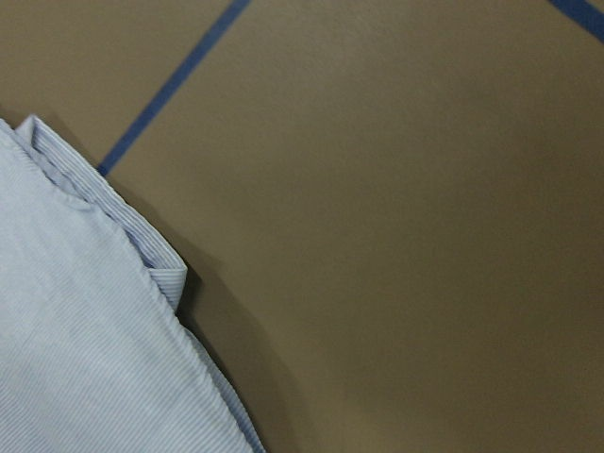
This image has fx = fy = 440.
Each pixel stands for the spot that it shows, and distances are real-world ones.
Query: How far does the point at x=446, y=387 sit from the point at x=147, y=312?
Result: 163 millimeters
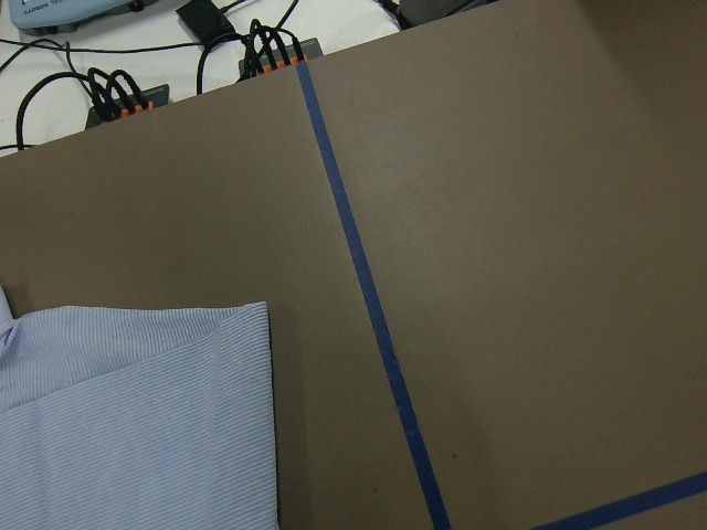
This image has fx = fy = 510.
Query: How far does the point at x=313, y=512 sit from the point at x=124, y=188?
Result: 294 millimeters
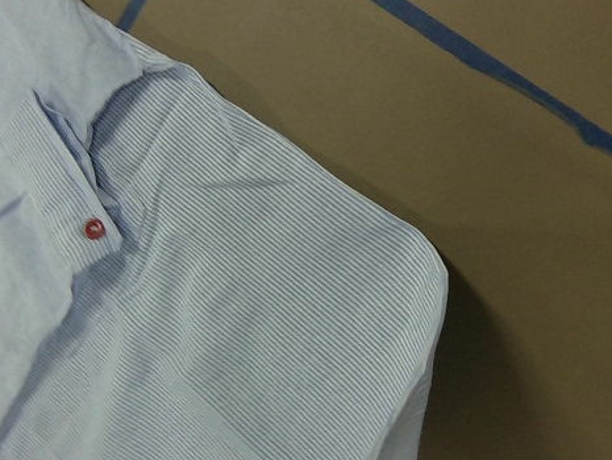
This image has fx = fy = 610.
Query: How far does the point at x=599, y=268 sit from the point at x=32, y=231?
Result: 327 millimeters
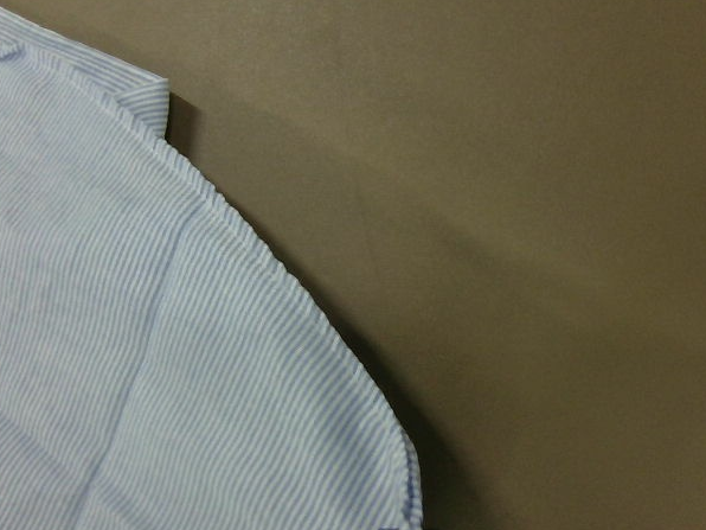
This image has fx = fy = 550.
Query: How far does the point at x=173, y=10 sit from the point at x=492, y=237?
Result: 164 millimeters
